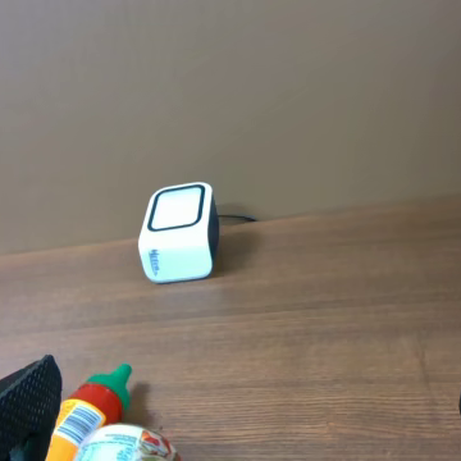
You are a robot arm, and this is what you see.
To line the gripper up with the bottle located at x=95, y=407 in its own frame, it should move 12.3 centimeters left and 17.5 centimeters down.
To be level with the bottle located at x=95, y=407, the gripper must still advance 15.0 centimeters.
